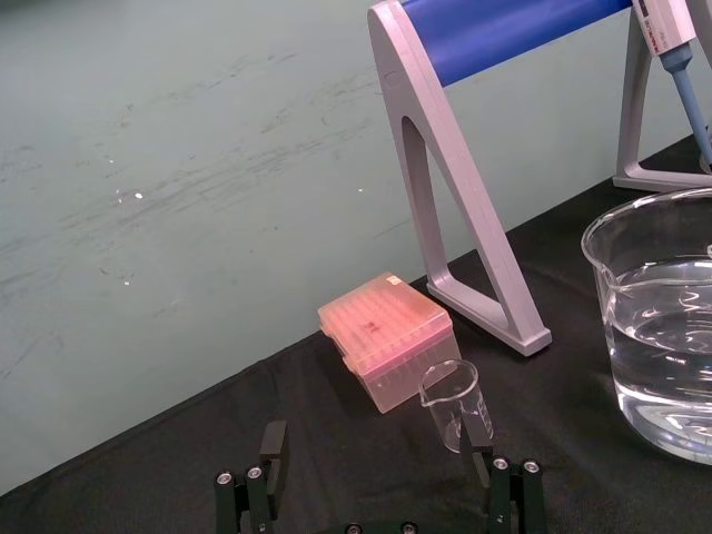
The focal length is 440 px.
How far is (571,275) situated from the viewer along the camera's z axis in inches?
14.16

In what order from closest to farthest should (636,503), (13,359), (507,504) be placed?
(507,504), (636,503), (13,359)

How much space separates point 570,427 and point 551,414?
1.4 centimetres

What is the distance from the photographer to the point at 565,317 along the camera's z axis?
0.32 meters

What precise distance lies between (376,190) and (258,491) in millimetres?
580

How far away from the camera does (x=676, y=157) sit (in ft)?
1.44

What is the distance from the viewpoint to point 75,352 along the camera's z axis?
2.049 feet

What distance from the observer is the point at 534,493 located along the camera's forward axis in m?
0.14

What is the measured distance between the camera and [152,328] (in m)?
0.65

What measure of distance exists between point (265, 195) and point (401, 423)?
0.42 metres

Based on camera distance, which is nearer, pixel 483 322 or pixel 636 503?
pixel 636 503

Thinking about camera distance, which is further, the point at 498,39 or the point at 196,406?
the point at 196,406

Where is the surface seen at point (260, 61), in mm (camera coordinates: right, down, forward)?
(-129, -268, 571)

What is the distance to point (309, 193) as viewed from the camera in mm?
653

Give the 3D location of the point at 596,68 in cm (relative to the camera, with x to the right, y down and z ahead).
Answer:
(39.7, -33.4, 73.3)

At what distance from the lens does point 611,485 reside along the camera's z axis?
0.21 metres

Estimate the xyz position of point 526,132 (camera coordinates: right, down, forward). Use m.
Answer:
(0.281, -0.226, 0.739)

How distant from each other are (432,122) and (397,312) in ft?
0.44

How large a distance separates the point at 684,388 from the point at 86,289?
0.65 metres

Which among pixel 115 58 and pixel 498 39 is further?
pixel 115 58

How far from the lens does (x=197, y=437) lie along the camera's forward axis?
36.5 cm

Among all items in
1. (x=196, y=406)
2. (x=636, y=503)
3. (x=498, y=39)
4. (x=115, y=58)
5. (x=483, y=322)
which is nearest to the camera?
(x=636, y=503)

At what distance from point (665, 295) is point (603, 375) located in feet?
0.29
